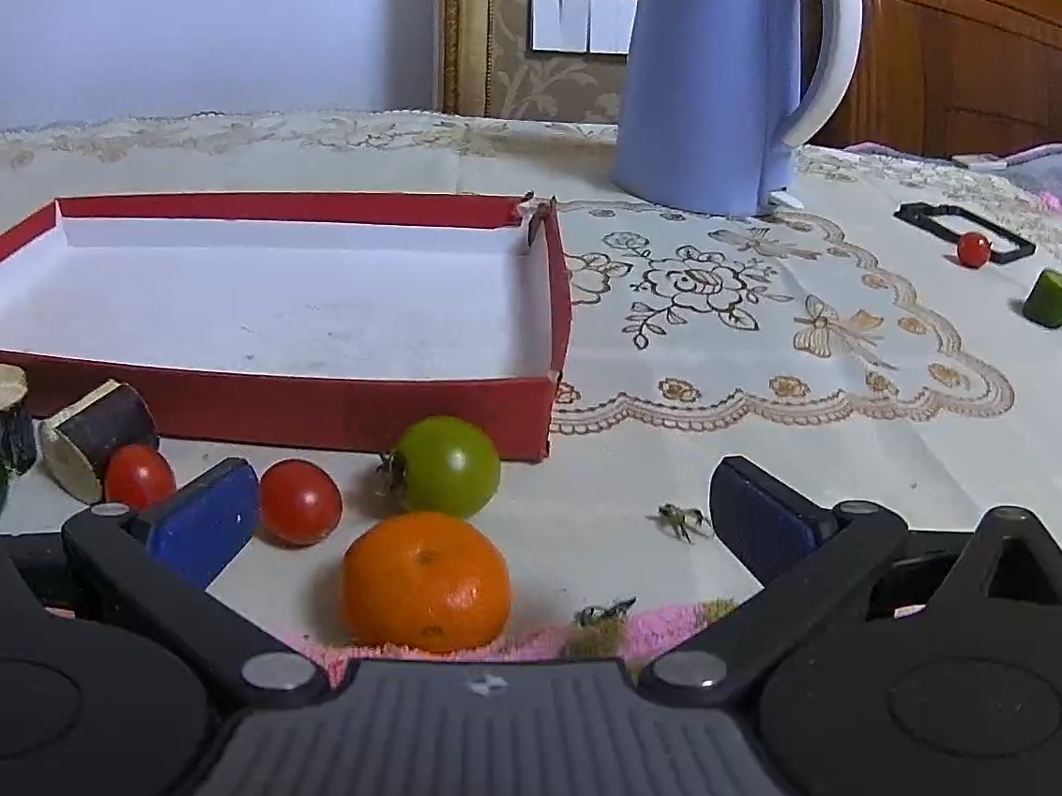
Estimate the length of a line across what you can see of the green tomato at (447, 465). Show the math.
Real size ≈ 3.4 cm
Opposite edges: (391, 456), (500, 475)
Apparent size = √((500 − 391)² + (475 − 456)²) = 111 px
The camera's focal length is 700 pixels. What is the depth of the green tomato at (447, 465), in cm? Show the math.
Distance = focal length × real size ÷ apparent size = 700 × 3.4 ÷ 111 = 21.4 cm
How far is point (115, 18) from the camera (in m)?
0.944
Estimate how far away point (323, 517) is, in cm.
20.1
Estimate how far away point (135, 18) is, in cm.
95.2
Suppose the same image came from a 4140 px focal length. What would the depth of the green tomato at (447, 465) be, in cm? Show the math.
Distance = focal length × real size ÷ apparent size = 4140 × 3.4 ÷ 111 = 126.8 cm
